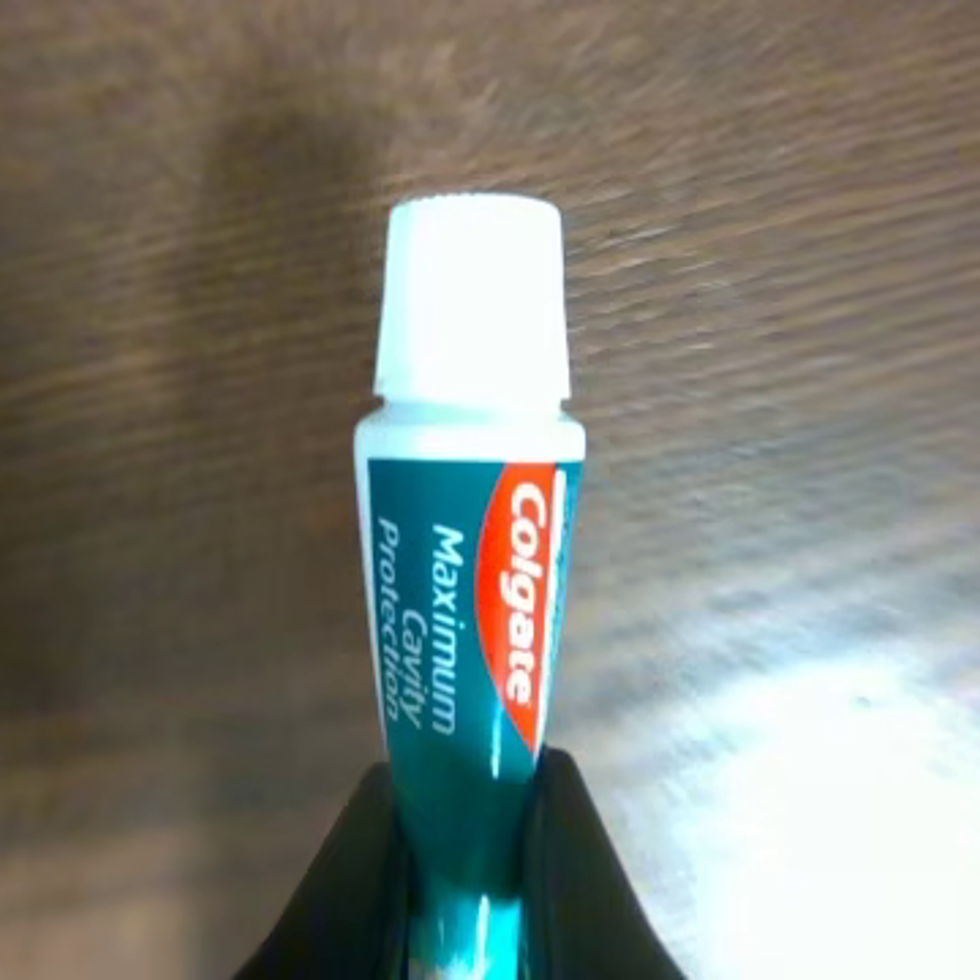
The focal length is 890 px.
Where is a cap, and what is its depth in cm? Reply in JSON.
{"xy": [475, 336], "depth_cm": 7.2}
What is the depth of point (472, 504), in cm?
6.9
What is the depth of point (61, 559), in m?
0.11
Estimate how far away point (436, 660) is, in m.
0.07
